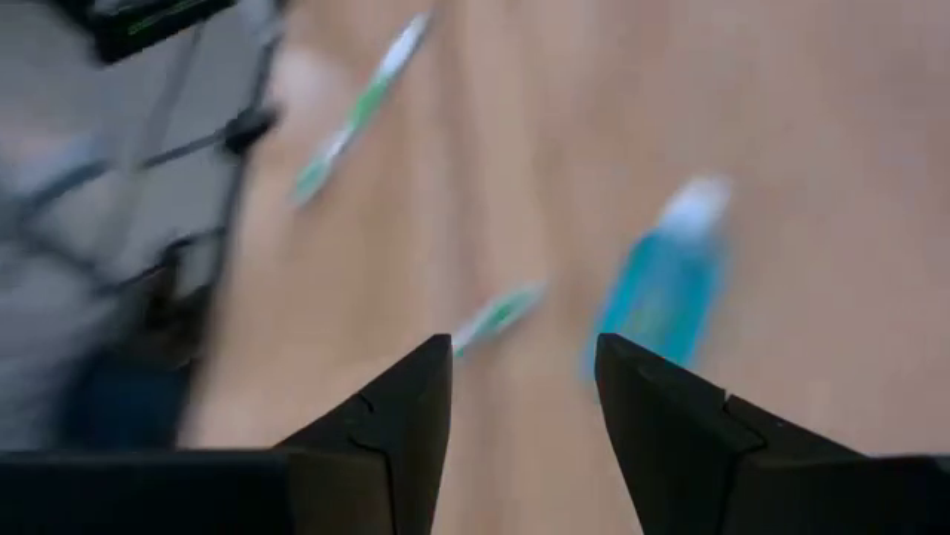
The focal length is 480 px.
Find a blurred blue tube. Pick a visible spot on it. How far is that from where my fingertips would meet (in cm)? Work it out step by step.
Where the fingertips would meet: pixel (523, 352), depth ≈ 10.9 cm
Blurred blue tube: pixel (664, 283), depth ≈ 19.7 cm
Ahead = object depth - fingertip depth = 19.7 - 10.9 = 8.8 cm
Right of the fingertips ≈ 6.7 cm
Down from the fingertips ≈ -1.3 cm
Total distance = √(ahead² + right² + down²) = √(8.8² + 6.7² + (-1.3)²) = 11.1 cm
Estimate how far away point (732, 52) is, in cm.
26.8
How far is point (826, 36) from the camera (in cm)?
25.2
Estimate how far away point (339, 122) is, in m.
0.360
